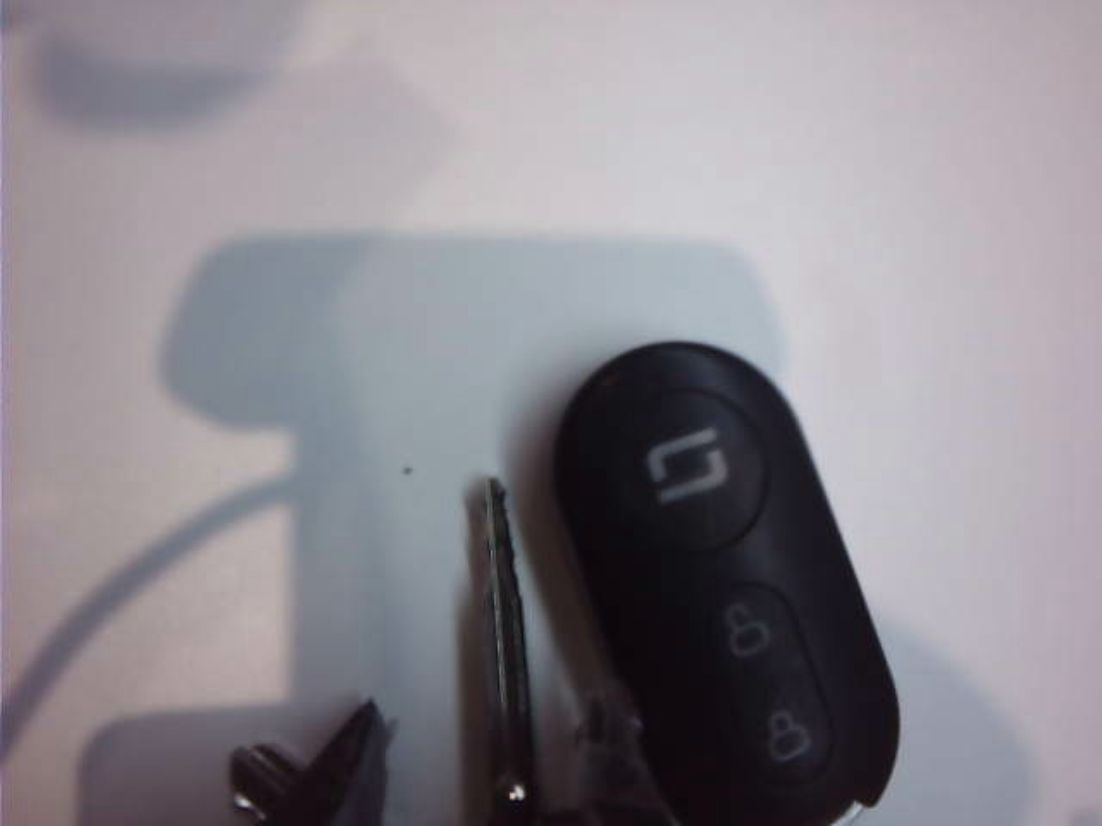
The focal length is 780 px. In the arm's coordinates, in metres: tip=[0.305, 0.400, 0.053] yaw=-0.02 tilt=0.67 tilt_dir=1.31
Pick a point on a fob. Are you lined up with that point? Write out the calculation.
Fob: pixel (724, 570)
Where the gripper would land, going straight down: (482, 696)
Offset right in the picture ≈ 0.027 m
Offset up in the picture ≈ 0.018 m
Picture right, in the arm's axes = (cos(yaw), sin(yaw)) = (cos(-0.02), sin(-0.02)) = (1.000, -0.020)
Picture up, in the arm's axes = (-sin(yaw), cos(yaw)) = (0.020, 1.000)
Move = offset right · picture right + offset up · picture up = 0.027 · (1.000, -0.020) + 0.018 · (0.020, 1.000) = (0.027, 0.017) m
Target = tip + move = (0.305, 0.400) + (0.027, 0.017) = (0.332, 0.417) m
Length of the move = √(0.027² + 0.017²) = 0.032 m
Lined up (within 0.02 m)? 0.032 ≥ 0.02, so no
